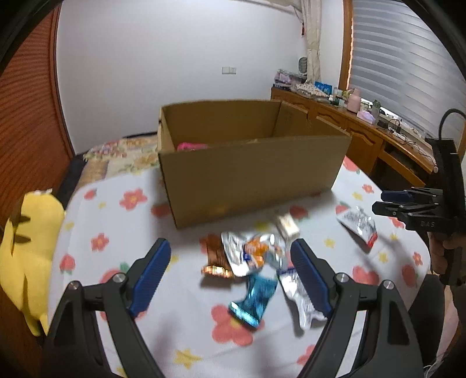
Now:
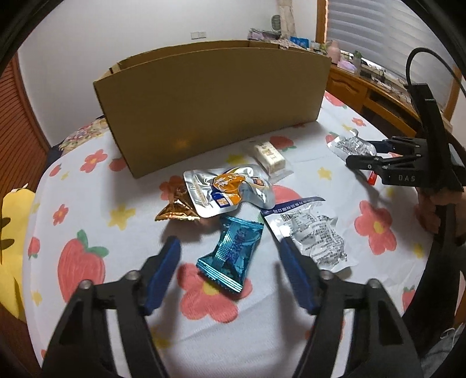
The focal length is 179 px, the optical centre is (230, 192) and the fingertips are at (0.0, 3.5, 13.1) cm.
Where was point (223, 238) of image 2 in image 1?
[250, 291]
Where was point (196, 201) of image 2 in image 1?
[231, 261]
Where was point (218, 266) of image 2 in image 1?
[244, 309]
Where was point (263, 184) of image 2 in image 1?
[281, 251]
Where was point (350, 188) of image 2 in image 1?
[348, 255]
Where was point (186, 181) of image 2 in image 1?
[223, 242]
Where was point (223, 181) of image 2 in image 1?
[253, 249]
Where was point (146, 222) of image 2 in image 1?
[188, 270]
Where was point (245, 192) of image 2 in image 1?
[268, 257]
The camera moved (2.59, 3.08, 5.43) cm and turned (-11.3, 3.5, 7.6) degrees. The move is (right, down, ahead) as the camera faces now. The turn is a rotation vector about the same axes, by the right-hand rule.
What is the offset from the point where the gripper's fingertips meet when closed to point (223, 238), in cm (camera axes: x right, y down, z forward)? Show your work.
In image 1: (250, 291)
Lens distortion: too large to triangulate
Depth by eye ≈ 12.2 cm
Right of the camera = (x - centre x) × depth / focal length = (223 - 230) × 12.2 / 179 = -0.5 cm
Down from the camera = (y - centre y) × depth / focal length = (238 - 192) × 12.2 / 179 = 3.1 cm
Offset = (right, down, depth) - fingertips = (-0.5, 3.1, 12.2) - (0.0, 3.5, 13.1) = (-0.5, -0.4, -0.9) cm
Is that point where the fingertips would close? yes
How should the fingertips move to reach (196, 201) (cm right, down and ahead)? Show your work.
In image 1: (231, 261)
Lens distortion: small
With the camera's turn undone = (231, 261) rotated by (11.3, -3.5, -7.6) degrees = (227, 223)
Shift in x = 227 - 196 = 31 px
Pixels from centre = 227 - 230 = -3 px
Depth = (focal length × move right - pixels from centre × move ahead) / shift = (179 × 2.59 - (-3) × 5.43) / 31 = (463.61 - (-16.29)) / 31 = 479.9 / 31 = 15.5 cm
Right of the camera = (x - centre x) × depth / focal length = (196 - 230) × 15.5 / 179 = -2.9 cm
Down from the camera = (y - centre y) × depth / focal length = (201 - 192) × 15.5 / 179 = 0.8 cm
Offset = (right, down, depth) - fingertips = (-2.9, 0.8, 15.5) - (0.0, 3.5, 13.1) = (-2.9, -2.7, 2.4) cm
Is that point where the fingertips would close? no
